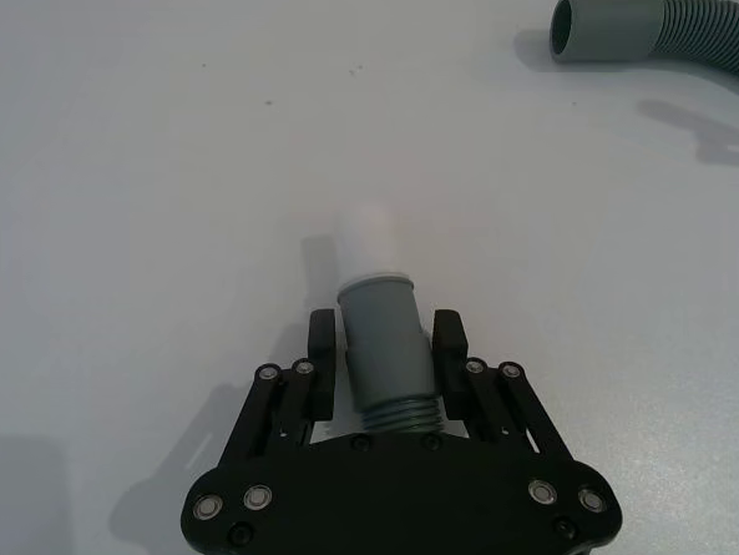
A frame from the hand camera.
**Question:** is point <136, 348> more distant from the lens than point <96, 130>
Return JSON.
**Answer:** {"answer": false}

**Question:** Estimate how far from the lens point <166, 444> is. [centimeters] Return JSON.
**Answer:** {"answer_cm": 16.3}

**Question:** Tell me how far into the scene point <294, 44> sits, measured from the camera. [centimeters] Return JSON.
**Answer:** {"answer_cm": 25.0}

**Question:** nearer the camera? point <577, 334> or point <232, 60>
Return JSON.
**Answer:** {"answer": "point <577, 334>"}

